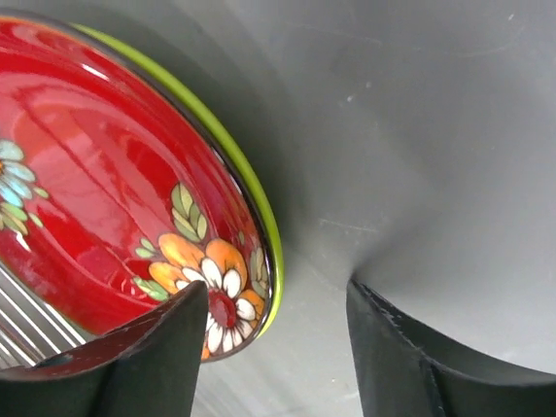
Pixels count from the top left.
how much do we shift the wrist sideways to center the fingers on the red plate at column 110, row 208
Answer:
left: 70 mm
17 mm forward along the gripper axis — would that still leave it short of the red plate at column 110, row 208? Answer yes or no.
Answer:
yes
